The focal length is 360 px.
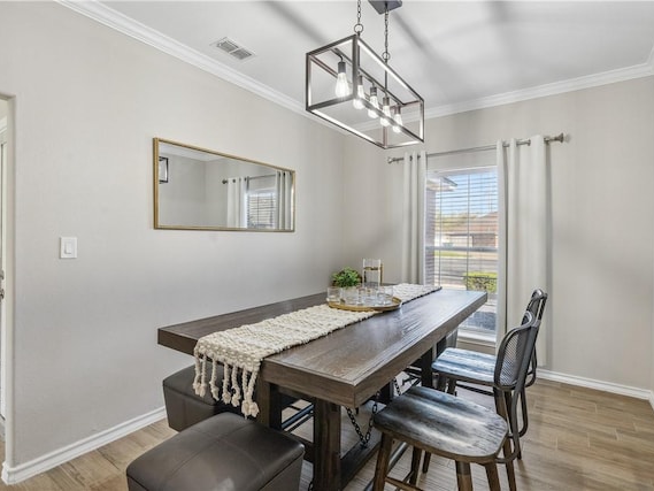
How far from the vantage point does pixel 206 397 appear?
180 centimetres

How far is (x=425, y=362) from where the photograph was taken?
2251 mm

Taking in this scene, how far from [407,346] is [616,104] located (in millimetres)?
2999

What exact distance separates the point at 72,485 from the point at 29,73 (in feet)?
7.10

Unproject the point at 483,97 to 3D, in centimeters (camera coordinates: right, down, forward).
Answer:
(151, -143, 345)

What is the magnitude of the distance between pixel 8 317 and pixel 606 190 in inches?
165

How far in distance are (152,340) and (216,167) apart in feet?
4.54

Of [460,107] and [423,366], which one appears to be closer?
[423,366]

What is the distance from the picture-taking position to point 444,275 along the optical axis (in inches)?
149

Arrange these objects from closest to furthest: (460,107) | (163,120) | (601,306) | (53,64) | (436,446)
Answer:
(436,446) < (53,64) < (163,120) < (601,306) < (460,107)

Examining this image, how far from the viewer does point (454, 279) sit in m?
3.73

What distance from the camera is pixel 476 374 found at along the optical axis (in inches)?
75.1

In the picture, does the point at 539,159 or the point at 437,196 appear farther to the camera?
the point at 437,196

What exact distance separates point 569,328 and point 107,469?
3551mm

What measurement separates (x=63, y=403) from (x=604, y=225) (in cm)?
405

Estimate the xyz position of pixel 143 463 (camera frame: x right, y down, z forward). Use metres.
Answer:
(-0.60, 0.72, 1.18)

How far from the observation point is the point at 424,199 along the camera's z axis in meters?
3.74

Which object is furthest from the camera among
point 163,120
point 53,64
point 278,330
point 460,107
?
point 460,107

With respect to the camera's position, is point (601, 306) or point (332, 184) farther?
point (332, 184)

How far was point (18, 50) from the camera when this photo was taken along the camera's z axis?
1855 millimetres

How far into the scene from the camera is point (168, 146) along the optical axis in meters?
2.54

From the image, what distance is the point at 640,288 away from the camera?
2.81 metres

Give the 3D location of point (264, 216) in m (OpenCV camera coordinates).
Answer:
(-0.58, -0.27, 3.33)
